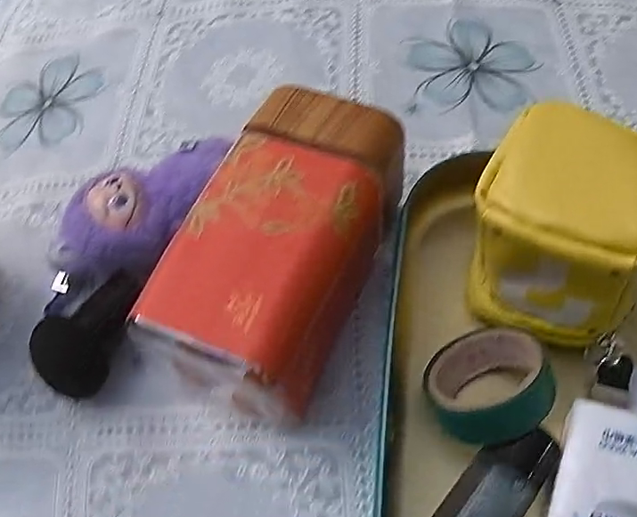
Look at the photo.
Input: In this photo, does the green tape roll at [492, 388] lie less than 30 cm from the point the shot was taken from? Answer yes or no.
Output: Yes.
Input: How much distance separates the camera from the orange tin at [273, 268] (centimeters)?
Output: 22.9
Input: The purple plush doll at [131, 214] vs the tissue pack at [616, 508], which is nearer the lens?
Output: tissue pack
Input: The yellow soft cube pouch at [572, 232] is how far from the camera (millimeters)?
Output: 213
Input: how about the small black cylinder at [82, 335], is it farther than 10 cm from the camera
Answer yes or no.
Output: Yes.
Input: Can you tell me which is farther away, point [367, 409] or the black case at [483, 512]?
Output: point [367, 409]
